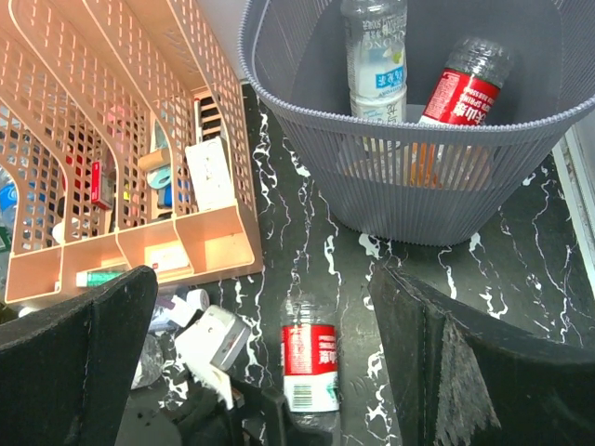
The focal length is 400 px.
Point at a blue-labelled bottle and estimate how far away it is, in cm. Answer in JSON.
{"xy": [374, 64], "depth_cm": 41.0}
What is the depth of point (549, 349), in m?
0.07
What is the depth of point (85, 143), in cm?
61.9
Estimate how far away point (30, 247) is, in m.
0.57
